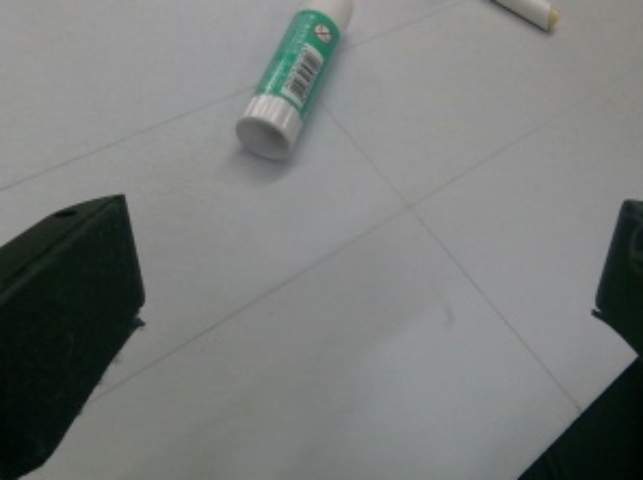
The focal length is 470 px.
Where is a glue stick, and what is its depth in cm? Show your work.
Position in the image: (269, 126)
Opposite edges: (272, 62), (319, 83)
Span in pixels = √((319 - 272)² + (83 - 62)²) = 51 px
Physical span ≈ 2.2 cm
Depth = focal length · physical span / span in pixels = 470 · 2.2 / 51 = 20.3 cm
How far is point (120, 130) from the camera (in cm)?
20.3
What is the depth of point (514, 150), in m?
0.233
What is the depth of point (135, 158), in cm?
19.8
